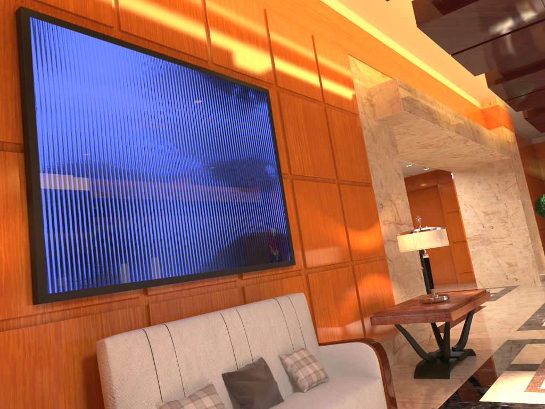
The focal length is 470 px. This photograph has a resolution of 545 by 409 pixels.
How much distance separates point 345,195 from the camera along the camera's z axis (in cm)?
469

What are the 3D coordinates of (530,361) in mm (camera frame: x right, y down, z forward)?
(2270, 1546, 4151)

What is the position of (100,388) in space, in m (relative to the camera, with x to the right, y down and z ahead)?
(-0.83, 0.98, 2.28)

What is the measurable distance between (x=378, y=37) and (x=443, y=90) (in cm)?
265

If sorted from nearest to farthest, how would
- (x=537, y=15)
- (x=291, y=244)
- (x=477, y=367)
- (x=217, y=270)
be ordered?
(x=217, y=270)
(x=291, y=244)
(x=477, y=367)
(x=537, y=15)

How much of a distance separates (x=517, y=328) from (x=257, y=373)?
4302 millimetres

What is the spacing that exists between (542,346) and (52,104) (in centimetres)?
477

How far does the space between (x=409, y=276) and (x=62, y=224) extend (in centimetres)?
434

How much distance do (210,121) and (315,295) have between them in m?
1.68

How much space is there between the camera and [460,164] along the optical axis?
10.3 m

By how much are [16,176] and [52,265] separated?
1.47 feet

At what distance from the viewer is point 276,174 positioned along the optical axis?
374 centimetres

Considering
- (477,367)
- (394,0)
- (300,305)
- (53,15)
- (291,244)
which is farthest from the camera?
(394,0)

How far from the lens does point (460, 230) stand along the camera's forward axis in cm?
1236

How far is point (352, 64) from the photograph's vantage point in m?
5.65

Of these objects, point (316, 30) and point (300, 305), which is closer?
point (300, 305)

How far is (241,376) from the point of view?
2516 mm

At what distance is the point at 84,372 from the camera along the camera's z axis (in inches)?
88.1

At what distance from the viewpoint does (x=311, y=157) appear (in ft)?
14.2

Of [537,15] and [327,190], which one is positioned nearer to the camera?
[327,190]

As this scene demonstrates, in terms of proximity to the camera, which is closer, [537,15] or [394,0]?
[537,15]

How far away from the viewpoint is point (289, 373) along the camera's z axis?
2.84 metres

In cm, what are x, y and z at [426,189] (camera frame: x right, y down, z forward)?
(434, 12, 1333)
